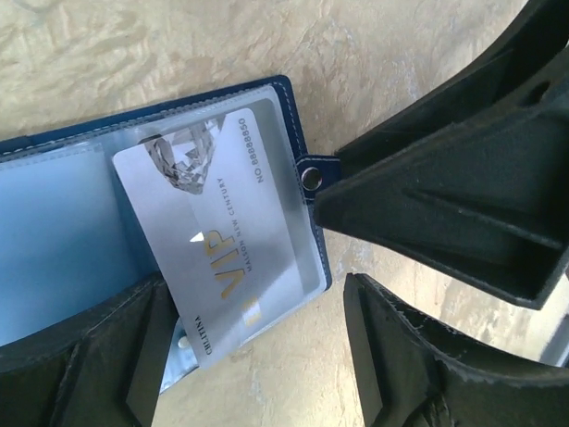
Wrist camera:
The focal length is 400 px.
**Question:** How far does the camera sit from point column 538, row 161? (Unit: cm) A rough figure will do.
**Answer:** 12 centimetres

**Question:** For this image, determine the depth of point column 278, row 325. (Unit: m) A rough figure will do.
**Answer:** 0.19 metres

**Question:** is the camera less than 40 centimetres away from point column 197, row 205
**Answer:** Yes

